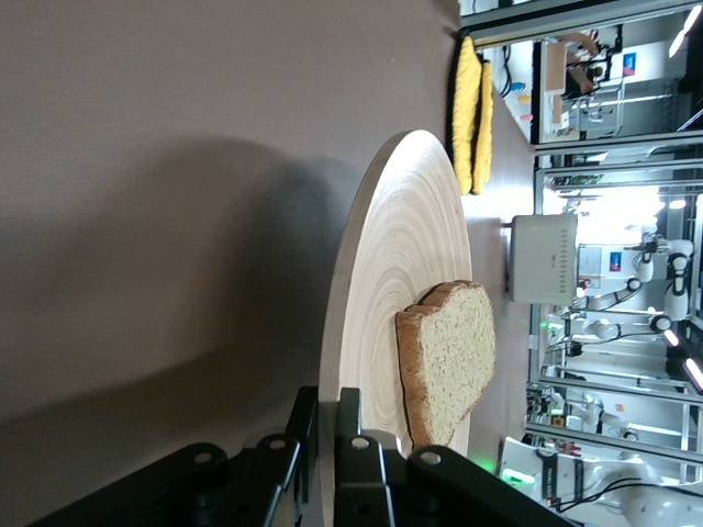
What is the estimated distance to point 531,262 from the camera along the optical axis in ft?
3.800

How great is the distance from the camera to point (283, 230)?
0.926ft

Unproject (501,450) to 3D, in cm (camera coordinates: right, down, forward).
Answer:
(41.9, 52.2, 121.1)

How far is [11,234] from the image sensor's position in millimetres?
146

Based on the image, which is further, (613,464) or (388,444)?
(613,464)

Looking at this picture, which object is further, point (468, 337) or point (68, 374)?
point (468, 337)

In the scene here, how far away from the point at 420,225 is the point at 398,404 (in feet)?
0.415

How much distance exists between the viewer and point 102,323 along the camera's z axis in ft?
0.573

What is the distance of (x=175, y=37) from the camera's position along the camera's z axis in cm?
20.2

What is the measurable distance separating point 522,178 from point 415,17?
3.550 feet

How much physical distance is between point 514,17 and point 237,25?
1.691 ft

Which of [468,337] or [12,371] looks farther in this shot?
[468,337]

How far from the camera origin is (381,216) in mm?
244

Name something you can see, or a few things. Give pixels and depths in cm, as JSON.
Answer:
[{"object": "toast", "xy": [450, 351], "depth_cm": 32.9}]

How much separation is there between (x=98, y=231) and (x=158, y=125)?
58 millimetres

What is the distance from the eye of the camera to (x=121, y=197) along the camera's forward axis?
0.181 m

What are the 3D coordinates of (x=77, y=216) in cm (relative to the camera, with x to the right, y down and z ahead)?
(-10.8, -2.0, 16.5)

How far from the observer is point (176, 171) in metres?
0.205
